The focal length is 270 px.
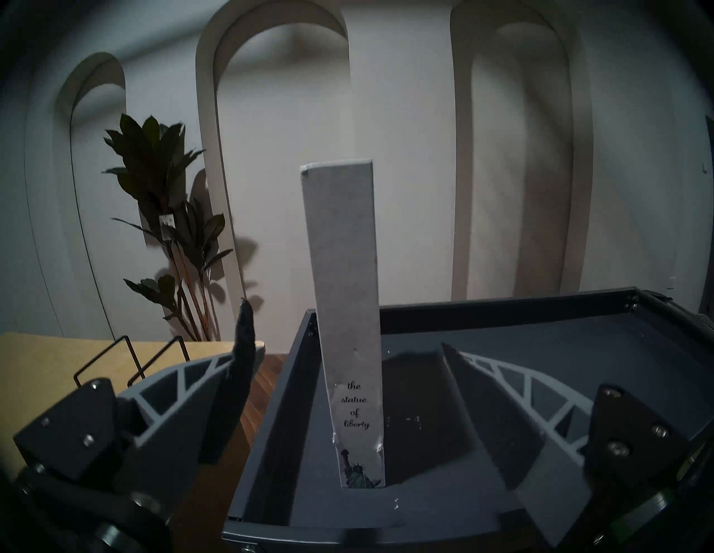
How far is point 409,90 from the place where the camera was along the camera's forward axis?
3.962ft

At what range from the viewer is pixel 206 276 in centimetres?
154.6

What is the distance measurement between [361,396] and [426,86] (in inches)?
57.07

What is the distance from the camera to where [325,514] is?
20.6cm

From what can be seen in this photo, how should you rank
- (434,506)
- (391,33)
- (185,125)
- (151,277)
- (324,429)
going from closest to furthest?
(434,506) < (324,429) < (391,33) < (185,125) < (151,277)

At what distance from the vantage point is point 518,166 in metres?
1.45

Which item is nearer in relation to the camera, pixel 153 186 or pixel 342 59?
pixel 153 186

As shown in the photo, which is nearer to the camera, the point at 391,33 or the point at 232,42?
the point at 391,33

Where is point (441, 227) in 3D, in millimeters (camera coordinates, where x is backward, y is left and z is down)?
(-1396, -463, -247)

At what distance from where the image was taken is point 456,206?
1.55 meters

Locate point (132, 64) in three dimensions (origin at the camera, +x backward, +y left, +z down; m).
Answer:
(-1.180, 1.273, -1.215)

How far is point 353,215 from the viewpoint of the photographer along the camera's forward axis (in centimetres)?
14.8

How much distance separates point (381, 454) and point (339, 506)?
0.216ft

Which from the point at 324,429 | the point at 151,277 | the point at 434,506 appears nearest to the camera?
the point at 434,506

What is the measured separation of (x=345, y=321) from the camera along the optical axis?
171mm

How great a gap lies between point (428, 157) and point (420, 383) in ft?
4.00

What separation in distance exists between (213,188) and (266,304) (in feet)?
2.61

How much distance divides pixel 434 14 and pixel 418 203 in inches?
37.06

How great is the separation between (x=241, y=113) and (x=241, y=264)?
0.91 m

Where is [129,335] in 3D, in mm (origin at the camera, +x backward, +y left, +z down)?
(-1956, 1811, 490)

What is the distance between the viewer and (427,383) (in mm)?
357

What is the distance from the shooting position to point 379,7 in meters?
1.09

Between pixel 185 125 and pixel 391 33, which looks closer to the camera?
pixel 391 33
